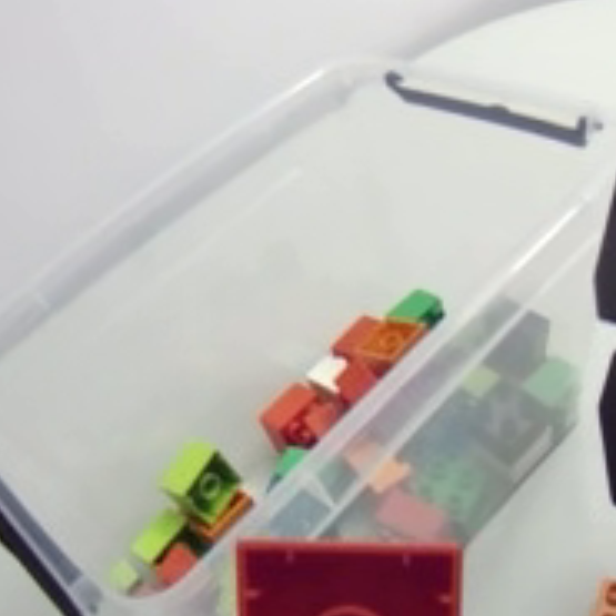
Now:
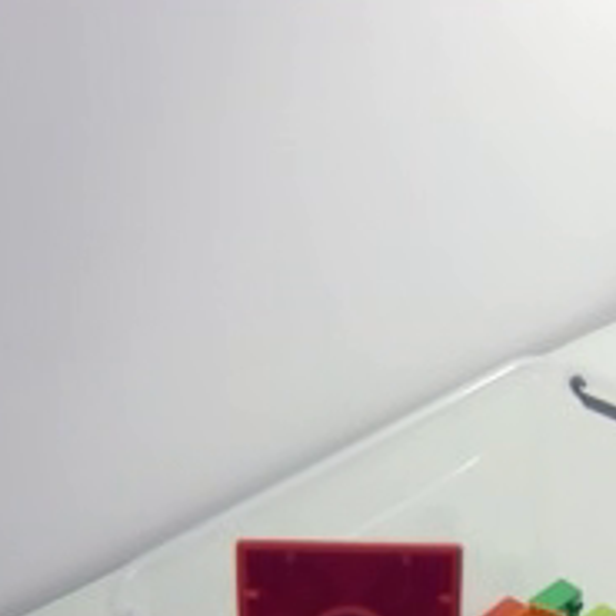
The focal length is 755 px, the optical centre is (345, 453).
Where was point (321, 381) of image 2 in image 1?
[148, 138]
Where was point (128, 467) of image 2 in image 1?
out of view
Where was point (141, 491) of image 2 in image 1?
out of view
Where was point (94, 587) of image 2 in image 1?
out of view
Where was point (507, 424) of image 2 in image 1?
[326, 132]
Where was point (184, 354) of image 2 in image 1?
out of view
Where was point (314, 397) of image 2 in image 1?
[144, 156]
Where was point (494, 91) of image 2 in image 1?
out of view
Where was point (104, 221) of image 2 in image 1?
out of view
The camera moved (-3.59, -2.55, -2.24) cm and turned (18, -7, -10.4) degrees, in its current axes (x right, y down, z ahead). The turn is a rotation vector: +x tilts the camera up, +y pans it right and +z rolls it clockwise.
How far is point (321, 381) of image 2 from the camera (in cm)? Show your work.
In image 1: (148, 138)
Lens distortion: too large to triangulate
Depth ~ 68.9 cm
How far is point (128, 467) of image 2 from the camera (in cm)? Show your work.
In image 1: out of view, so can't triangulate
Depth ~ 61.7 cm
